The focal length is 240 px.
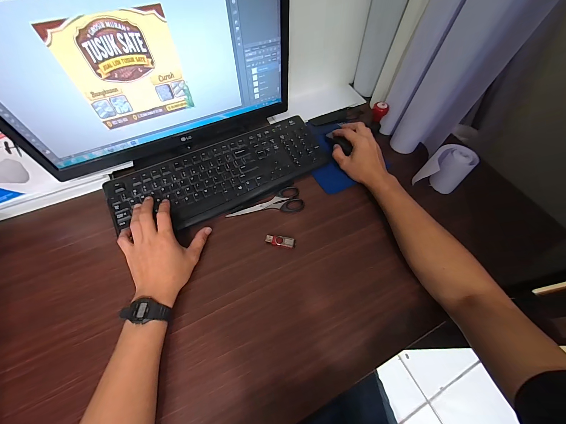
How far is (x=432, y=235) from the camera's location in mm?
396

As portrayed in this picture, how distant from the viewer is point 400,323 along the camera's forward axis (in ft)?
1.298

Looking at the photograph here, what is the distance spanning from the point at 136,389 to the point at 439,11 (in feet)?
2.322

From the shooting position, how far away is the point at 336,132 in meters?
0.544

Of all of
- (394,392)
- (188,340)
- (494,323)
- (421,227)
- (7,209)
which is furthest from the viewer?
(394,392)

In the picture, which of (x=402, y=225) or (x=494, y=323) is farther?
(x=402, y=225)

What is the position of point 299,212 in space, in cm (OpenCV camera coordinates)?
(3.3, 0.0, 48.1)

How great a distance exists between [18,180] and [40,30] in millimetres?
274

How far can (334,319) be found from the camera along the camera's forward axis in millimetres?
390

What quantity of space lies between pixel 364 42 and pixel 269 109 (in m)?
0.295

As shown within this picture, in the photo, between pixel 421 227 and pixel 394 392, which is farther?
pixel 394 392

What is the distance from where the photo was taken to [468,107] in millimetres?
444

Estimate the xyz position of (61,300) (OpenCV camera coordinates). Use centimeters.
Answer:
(-36.8, 14.6, 40.1)

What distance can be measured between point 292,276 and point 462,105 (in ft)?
1.476

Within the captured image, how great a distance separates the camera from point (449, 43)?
0.403 metres

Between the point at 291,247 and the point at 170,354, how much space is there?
24.7 centimetres

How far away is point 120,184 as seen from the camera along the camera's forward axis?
469 millimetres

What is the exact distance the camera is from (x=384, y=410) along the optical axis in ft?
1.501

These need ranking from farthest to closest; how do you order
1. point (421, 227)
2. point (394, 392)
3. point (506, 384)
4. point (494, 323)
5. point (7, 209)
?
1. point (394, 392)
2. point (7, 209)
3. point (421, 227)
4. point (494, 323)
5. point (506, 384)

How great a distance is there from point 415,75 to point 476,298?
0.421 m

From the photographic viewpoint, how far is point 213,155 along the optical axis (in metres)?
0.514

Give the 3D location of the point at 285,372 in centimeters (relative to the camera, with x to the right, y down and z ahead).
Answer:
(0.3, 23.7, 35.5)
